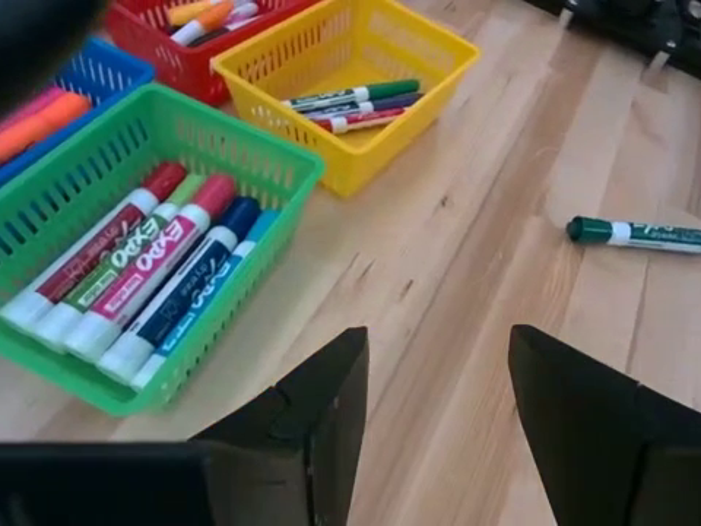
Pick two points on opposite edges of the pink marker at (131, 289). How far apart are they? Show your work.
Actual span ≈ 12.1 cm
Edge pixels: (75, 354), (230, 177)
Apparent span = √((230 - 75)² + (354 - 177)²) = 235 px
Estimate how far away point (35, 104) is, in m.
0.279
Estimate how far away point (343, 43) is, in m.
0.371
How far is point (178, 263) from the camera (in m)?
0.249
